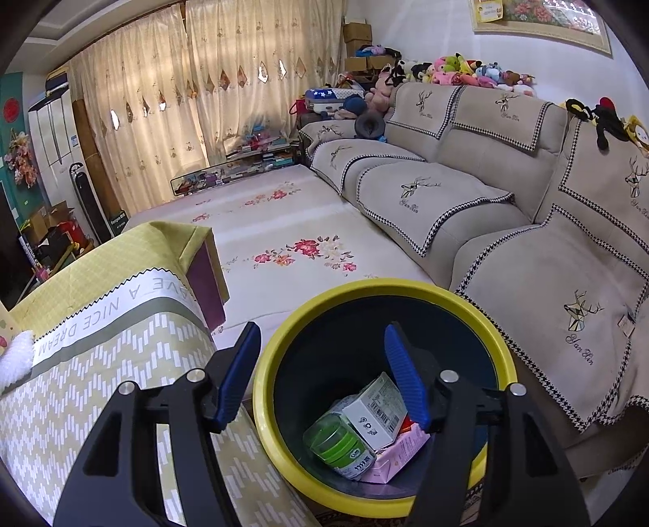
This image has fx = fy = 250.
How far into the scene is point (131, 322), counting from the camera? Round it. Looks like 0.18 m.
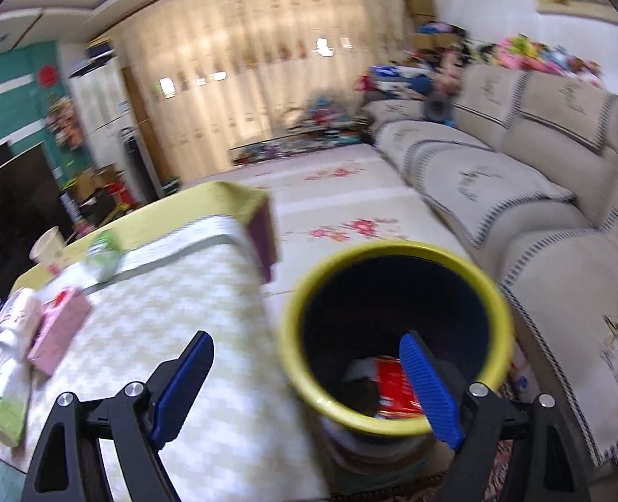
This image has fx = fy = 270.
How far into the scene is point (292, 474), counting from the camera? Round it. Looks like 0.13 m.
